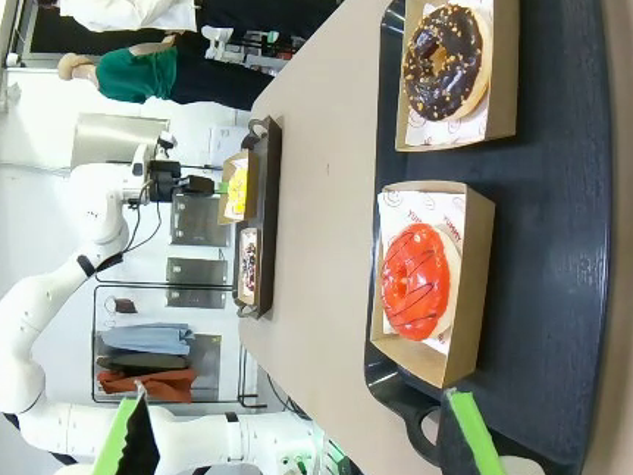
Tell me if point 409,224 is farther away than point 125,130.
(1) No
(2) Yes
(1) No
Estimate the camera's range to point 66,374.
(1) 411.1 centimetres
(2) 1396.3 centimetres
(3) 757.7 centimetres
(1) 411.1 centimetres
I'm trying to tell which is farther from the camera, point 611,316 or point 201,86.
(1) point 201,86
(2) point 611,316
(1) point 201,86
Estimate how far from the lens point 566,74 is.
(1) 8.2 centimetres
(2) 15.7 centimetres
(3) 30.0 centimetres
(3) 30.0 centimetres
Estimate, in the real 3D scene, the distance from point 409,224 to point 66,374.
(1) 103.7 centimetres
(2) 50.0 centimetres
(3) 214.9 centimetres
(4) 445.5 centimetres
(4) 445.5 centimetres
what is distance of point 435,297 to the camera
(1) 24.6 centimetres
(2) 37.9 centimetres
(2) 37.9 centimetres
